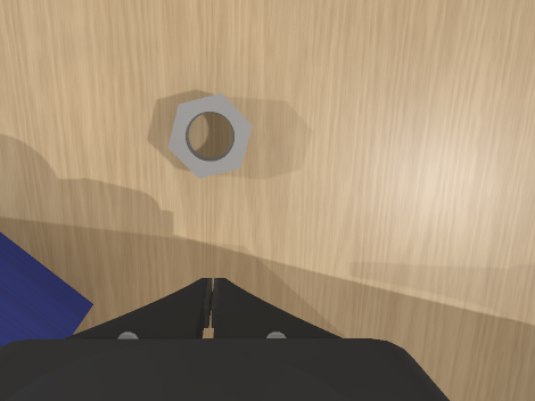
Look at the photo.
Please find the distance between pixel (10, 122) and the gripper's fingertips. Close to 11.8 cm.
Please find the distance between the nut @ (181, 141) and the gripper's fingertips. Close to 6.1 cm.
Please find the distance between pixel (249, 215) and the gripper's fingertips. Close to 4.8 cm.
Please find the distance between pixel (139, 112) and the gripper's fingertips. Close to 8.6 cm.
